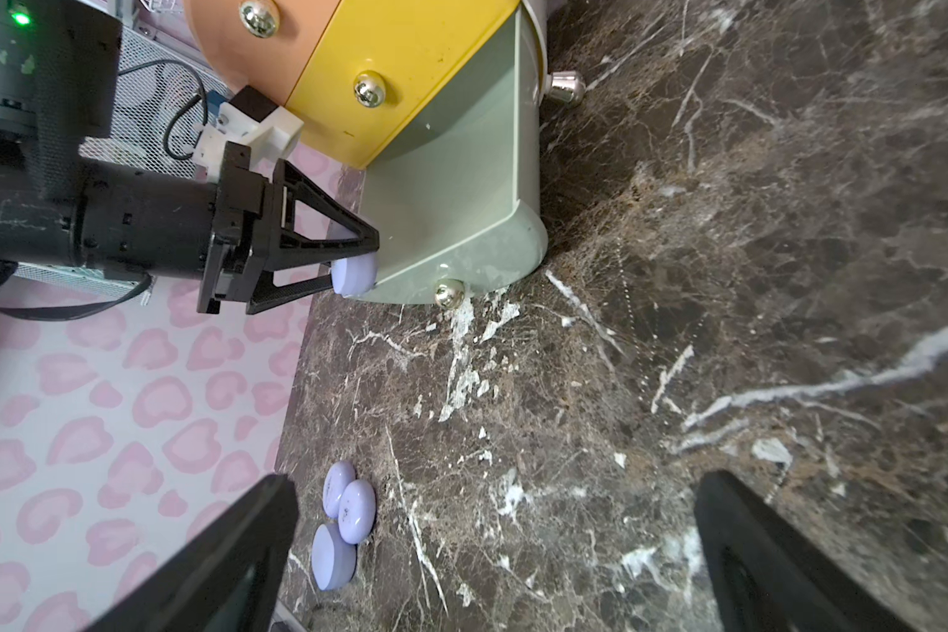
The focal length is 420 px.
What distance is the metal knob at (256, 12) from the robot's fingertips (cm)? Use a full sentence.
Distance from the claw tips to the metal knob at (256, 12) is estimated at 26.1 centimetres.
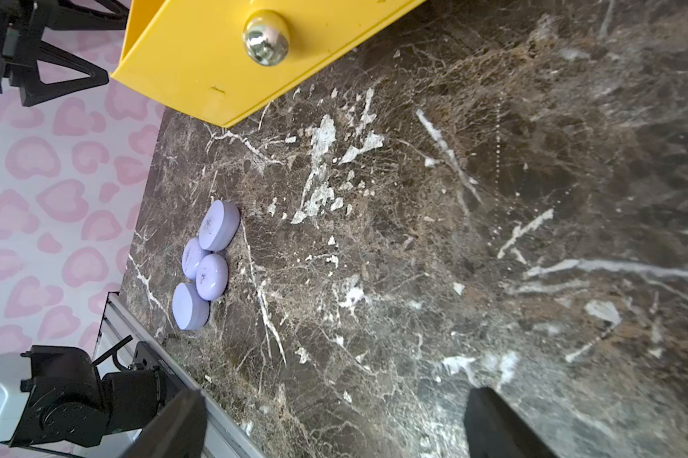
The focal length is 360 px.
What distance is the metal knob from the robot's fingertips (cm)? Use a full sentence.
Distance from the claw tips to the metal knob is estimated at 14.1 centimetres.
